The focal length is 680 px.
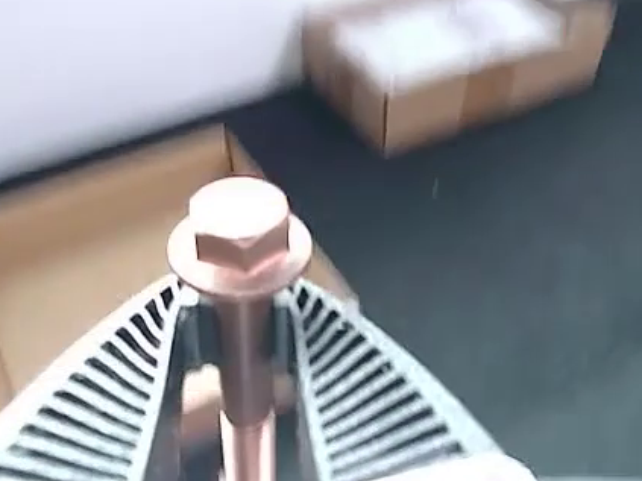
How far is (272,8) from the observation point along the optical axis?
533 mm

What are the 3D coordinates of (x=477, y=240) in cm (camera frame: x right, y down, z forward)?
(10.2, 0.0, 45.1)

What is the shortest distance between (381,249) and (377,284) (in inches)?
1.24

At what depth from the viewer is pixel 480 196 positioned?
1.596 feet

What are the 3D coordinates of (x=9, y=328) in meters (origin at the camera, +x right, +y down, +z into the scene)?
(-0.181, 0.051, 0.403)

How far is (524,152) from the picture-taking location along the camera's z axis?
0.525 meters

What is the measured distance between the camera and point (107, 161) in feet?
1.744

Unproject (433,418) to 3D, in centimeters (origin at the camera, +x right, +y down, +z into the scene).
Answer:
(1.5, 2.4, 9.4)

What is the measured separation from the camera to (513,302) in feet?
1.346

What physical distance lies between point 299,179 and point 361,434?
0.420 m

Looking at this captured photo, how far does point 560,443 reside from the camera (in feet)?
1.124

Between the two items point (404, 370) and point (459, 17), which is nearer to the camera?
point (404, 370)

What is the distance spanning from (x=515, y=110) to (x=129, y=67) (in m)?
0.315

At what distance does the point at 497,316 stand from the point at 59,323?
10.02 inches

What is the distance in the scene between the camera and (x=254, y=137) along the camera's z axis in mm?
552

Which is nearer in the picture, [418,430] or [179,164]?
[418,430]

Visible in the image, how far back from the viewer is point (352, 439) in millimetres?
92

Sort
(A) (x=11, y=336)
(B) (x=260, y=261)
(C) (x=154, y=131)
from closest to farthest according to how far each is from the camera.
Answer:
(B) (x=260, y=261) → (A) (x=11, y=336) → (C) (x=154, y=131)

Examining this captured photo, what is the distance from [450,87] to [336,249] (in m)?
0.174

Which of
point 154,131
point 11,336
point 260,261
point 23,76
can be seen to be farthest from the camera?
point 154,131

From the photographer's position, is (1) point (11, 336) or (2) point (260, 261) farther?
(1) point (11, 336)

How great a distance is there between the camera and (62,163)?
531 mm

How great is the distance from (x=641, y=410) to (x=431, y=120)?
0.882 feet
